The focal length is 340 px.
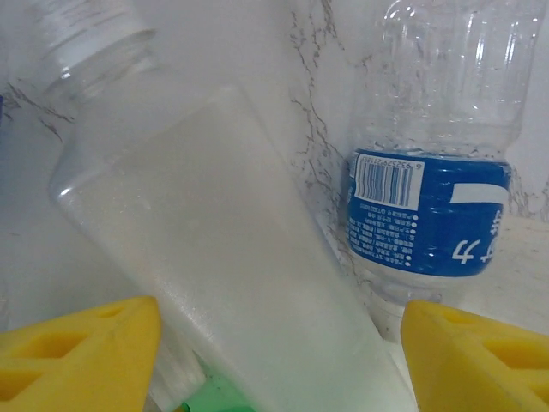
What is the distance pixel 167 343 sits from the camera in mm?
110

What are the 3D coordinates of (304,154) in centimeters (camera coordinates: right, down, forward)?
(1.4, -2.4, 15.8)

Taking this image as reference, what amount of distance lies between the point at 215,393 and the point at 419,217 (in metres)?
0.130

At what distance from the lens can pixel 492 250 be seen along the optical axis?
0.134 metres

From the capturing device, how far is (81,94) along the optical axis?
11.4cm

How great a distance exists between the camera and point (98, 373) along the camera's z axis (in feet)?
0.222

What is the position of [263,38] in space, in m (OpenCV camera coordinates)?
(-0.004, -0.068, 0.137)

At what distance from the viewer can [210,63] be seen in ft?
0.427

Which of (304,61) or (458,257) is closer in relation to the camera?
(458,257)

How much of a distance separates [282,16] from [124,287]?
12.9 cm

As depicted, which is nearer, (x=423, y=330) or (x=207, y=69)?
(x=423, y=330)

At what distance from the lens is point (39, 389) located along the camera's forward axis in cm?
5.3

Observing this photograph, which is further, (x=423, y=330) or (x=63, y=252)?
(x=63, y=252)

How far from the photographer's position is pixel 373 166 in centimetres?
13.7

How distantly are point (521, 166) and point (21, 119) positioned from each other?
28.9 cm

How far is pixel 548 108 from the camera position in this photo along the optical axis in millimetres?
233

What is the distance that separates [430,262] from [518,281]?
0.227ft

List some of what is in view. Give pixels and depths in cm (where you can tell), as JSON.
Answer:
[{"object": "frosted clear bottle", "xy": [223, 224]}, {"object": "blue label", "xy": [429, 214], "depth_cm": 12.3}]
